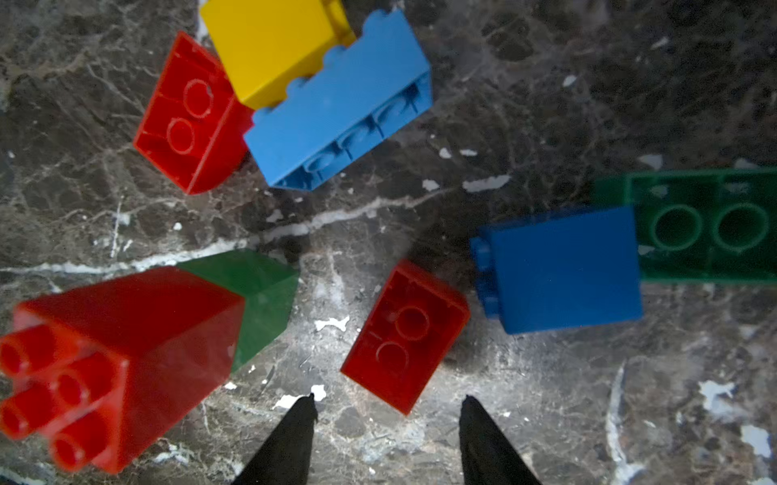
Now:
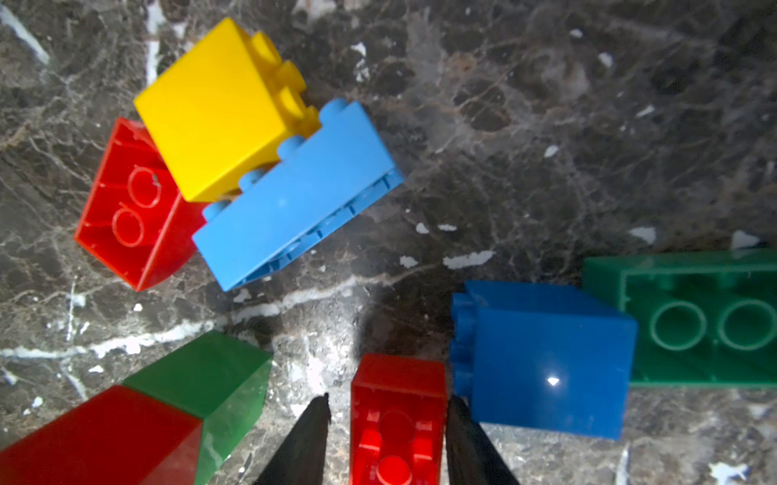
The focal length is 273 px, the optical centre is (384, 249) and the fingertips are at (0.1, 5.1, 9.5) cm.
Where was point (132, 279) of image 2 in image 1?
[182, 183]
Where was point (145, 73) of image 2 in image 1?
[196, 3]
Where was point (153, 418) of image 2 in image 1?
[203, 290]
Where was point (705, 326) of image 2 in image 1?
[702, 227]
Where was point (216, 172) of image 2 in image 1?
[268, 75]
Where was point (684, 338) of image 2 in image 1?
[682, 241]
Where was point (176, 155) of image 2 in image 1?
[234, 59]
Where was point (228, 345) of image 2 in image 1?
[261, 257]
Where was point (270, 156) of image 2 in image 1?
[314, 65]
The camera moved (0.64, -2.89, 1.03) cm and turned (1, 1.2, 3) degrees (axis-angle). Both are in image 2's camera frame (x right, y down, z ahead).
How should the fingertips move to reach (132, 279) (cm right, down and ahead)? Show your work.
Same point in image 1: (182, 183)
Lens distortion: small, but non-square pixels can throw off triangulation
Depth by eye ~ 10.0 cm
Right of the camera = (x - centre x) * depth / focal length = (132 - 384) * 10.0 / 273 = -9.2 cm
Down from the camera = (y - centre y) * depth / focal length = (279 - 249) * 10.0 / 273 = 1.1 cm
From the fingertips = (right, down, depth) - fingertips = (-9.2, 1.1, 10.0) - (0.1, 5.1, 9.5) = (-9.3, -4.0, 0.5) cm
Between the fingers? no
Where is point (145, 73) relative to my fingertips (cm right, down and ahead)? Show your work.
Same point in image 1: (196, 3)
Lens distortion: small, but non-square pixels can throw off triangulation
Depth by eye ~ 11.3 cm
Right of the camera ~ -10.0 cm
Down from the camera ~ -6.8 cm
From the fingertips = (right, down, depth) - fingertips = (-10.0, -6.8, 11.3) - (0.1, 5.1, 9.5) = (-10.1, -11.9, 1.8) cm
Between the fingers? no
